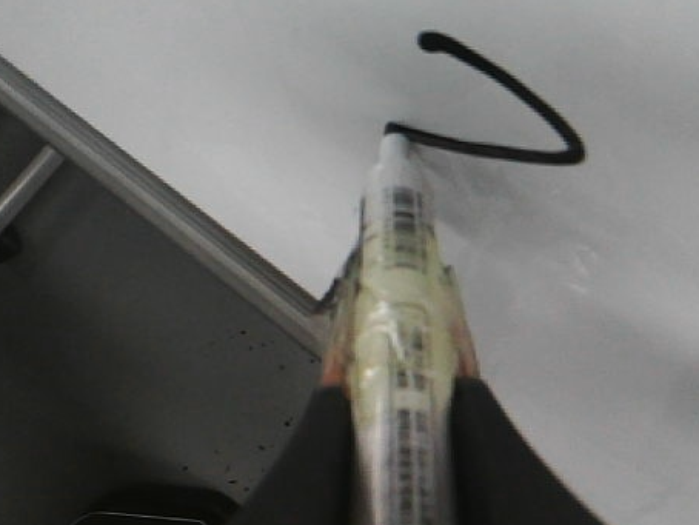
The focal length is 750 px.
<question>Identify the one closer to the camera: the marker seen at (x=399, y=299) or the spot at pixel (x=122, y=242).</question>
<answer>marker seen at (x=399, y=299)</answer>
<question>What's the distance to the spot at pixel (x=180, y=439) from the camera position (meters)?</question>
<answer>1.096</answer>
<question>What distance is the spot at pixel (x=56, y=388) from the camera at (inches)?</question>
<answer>44.8</answer>
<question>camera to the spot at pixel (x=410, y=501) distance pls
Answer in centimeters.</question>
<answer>8.8</answer>
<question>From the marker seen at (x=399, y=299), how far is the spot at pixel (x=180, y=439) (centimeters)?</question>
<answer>103.9</answer>
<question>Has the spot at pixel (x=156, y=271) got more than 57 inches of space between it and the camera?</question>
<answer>no</answer>
